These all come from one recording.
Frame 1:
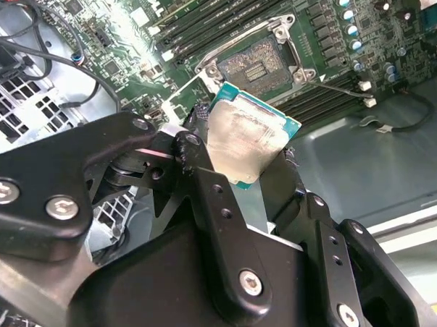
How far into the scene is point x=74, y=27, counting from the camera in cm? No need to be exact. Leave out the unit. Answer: 26
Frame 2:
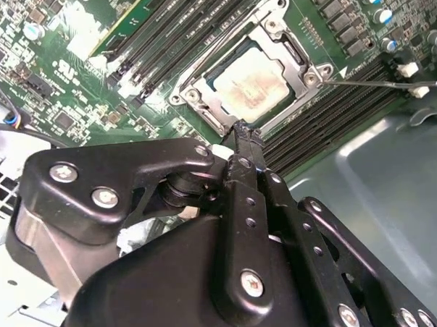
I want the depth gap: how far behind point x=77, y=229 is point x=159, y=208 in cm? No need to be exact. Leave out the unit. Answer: 4
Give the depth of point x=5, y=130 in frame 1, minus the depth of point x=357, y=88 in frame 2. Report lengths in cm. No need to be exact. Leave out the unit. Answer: 4
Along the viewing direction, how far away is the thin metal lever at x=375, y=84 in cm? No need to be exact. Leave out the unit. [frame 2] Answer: 20
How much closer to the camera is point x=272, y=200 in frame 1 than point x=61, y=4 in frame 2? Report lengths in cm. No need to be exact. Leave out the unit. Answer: 3
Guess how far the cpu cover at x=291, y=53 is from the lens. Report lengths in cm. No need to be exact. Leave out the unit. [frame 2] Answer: 19
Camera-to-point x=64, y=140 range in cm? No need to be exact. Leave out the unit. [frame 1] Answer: 8
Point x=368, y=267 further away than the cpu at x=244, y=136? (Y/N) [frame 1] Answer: N.
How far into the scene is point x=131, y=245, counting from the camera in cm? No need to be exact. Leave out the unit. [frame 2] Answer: 31
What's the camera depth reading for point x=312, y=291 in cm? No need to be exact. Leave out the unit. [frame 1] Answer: 8
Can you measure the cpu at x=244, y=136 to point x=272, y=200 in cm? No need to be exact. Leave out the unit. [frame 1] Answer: 3
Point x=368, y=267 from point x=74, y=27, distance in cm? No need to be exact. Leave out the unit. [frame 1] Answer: 29
